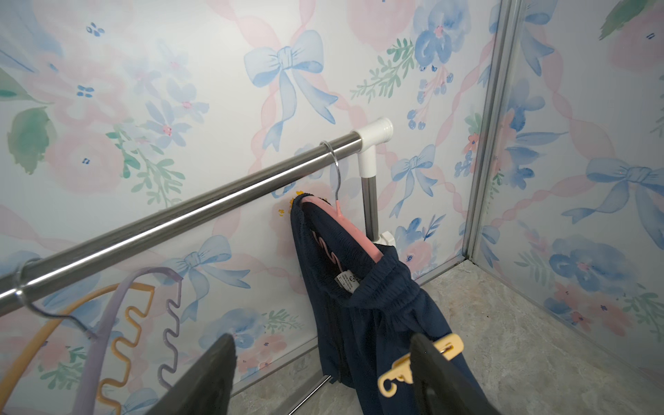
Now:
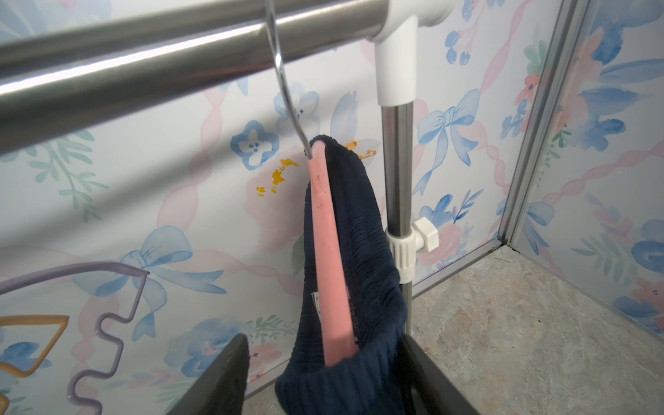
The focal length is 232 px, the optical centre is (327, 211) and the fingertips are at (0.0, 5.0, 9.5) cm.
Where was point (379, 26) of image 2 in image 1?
[359, 149]
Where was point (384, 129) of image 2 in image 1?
[362, 187]
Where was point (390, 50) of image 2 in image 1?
[364, 156]
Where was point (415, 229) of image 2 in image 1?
[382, 237]
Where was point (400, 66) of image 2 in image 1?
[369, 162]
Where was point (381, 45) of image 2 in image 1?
[360, 154]
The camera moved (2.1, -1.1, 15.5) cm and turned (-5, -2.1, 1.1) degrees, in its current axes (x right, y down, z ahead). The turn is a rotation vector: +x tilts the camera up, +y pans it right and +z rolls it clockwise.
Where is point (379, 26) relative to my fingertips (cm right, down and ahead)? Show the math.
In image 1: (359, 149)
Lens distortion: small
Corrected for the turn = (359, 149) rotated by (5, 2.1, -1.1) degrees = (367, 126)
Shift in y = 126 − 26 = 100 px
Pixels from centre = 126 − 211 = -85 px
Depth = (focal length × move down − pixels from centre × move ahead) / shift = (232 × (-1.1) − (-85) × 15.5) / 100 = (-255.2 − (-1317.5)) / 100 = 1062.3 / 100 = 10.6 cm
Right of the camera ≈ 2.4 cm
Down from the camera ≈ -7.9 cm
From the fingertips = (right, down, depth) − fingertips = (2.4, -7.9, 10.6) − (0.0, 5.0, 9.5) = (2.4, -12.9, 1.1) cm
Would the fingertips close on that exact spot? no
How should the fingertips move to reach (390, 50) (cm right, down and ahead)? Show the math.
In image 1: (364, 156)
Lens distortion: small
Corrected for the turn = (364, 156) rotated by (5, 2.1, -1.1) degrees = (373, 133)
Shift in y = 133 − 50 = 83 px
Pixels from centre = 133 − 211 = -78 px
Depth = (focal length × move down − pixels from centre × move ahead) / shift = (232 × (-1.1) − (-78) × 15.5) / 83 = (-255.2 − (-1209)) / 83 = 953.8 / 83 = 11.5 cm
Right of the camera ≈ 3.1 cm
Down from the camera ≈ -7.5 cm
From the fingertips = (right, down, depth) − fingertips = (3.1, -7.5, 11.5) − (0.0, 5.0, 9.5) = (3.1, -12.5, 2.0) cm
Would the fingertips close on that exact spot? no
